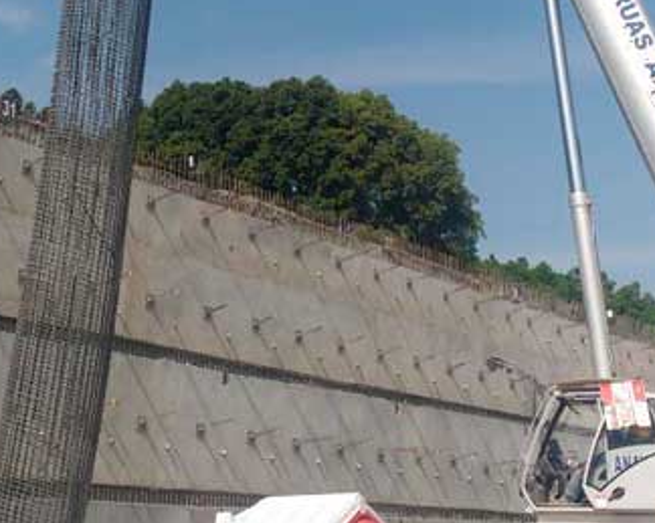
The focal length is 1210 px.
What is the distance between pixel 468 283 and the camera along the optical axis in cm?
3471

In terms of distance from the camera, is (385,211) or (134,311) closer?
(134,311)

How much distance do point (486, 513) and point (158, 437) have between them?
13.1 meters

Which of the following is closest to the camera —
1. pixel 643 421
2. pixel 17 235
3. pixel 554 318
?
pixel 643 421

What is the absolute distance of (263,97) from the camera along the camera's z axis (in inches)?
1751

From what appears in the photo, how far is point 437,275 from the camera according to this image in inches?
1316

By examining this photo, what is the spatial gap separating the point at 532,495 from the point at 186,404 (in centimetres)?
1081

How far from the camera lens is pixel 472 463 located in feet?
108

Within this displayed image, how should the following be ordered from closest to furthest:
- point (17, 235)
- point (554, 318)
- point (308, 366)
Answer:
point (17, 235) < point (308, 366) < point (554, 318)

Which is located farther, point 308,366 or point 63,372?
point 308,366

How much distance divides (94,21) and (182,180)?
11.8 meters

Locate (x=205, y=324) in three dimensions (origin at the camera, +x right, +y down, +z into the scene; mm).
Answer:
(-2541, 1300, 25178)

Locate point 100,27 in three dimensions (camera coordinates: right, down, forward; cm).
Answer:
(-277, -285, 1464)

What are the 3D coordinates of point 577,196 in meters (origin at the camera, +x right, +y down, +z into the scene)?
(3.28, -0.85, 16.11)

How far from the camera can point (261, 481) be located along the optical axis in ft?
84.6

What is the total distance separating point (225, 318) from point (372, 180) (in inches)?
751

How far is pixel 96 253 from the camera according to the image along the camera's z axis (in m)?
15.1

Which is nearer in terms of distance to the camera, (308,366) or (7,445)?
(7,445)

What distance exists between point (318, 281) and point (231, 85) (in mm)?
17849

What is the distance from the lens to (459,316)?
33907 mm

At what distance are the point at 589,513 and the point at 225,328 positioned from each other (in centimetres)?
1264

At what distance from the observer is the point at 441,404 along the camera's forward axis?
1268 inches

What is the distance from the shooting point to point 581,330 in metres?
39.2
